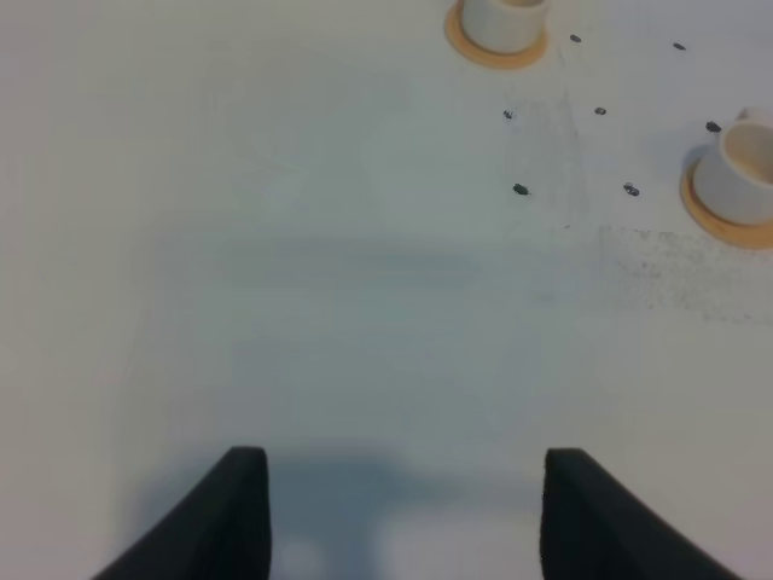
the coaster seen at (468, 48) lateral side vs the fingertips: right
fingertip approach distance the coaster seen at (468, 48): 401 millimetres
